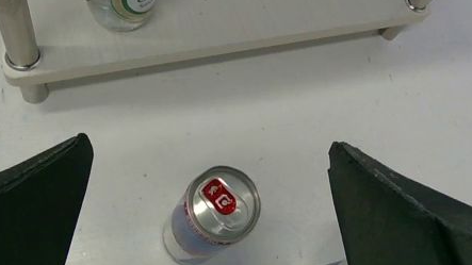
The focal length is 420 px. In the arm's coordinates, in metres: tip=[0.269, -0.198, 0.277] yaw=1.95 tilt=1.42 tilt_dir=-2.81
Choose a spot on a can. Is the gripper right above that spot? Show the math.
Can: pixel (216, 213)
Going straight down, the gripper lands at: (135, 263)
Gap right in the picture ≈ 0.038 m
Gap up in the picture ≈ 0.014 m
Picture right, in the arm's axes = (cos(yaw), sin(yaw)) = (cos(1.95), sin(1.95)) = (-0.370, 0.929)
Picture up, in the arm's axes = (-sin(yaw), cos(yaw)) = (-0.929, -0.370)
Move = gap right × picture right + gap up × picture up = 0.038 × (-0.370, 0.929) + 0.014 × (-0.929, -0.370) = (-0.027, 0.030) m
Goal = tip + move = (0.269, -0.198) + (-0.027, 0.030) = (0.242, -0.168) m
Distance to move = √((-0.027)² + 0.030²) = 0.040 m
Lined up (within 0.02 m)? 0.040 ≥ 0.02, so no
